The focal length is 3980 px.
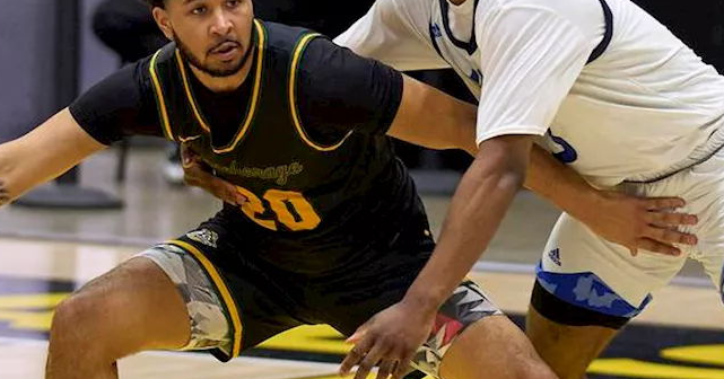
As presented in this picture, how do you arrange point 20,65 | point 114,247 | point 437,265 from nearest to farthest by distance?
point 437,265, point 114,247, point 20,65

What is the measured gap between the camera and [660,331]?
14.9 metres

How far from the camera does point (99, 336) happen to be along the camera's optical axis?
8.44m

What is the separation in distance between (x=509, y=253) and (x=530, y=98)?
10075 mm

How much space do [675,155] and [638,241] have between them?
23 cm

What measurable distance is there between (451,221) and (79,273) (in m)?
8.53

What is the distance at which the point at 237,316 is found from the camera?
8.87 metres

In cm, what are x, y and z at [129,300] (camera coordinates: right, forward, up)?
(-50, 854, -24)

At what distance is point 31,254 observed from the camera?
17.5 metres

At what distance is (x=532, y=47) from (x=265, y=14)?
1143 cm

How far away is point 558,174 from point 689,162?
317mm

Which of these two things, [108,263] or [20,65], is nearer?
[108,263]

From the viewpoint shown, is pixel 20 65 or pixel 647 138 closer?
pixel 647 138

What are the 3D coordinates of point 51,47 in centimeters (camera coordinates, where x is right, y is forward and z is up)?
(-200, 2562, 91)

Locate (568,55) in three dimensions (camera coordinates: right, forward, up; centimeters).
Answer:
(43, 824, 28)

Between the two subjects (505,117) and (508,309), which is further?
(508,309)

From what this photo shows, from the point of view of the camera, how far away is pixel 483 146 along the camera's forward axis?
8081 millimetres

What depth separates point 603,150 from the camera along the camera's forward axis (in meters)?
8.71

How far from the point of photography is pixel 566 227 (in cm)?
918

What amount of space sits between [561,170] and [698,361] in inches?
205

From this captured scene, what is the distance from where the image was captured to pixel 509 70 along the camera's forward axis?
813 cm

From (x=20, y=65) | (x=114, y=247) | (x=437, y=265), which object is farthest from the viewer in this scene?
(x=20, y=65)

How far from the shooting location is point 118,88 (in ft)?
28.6
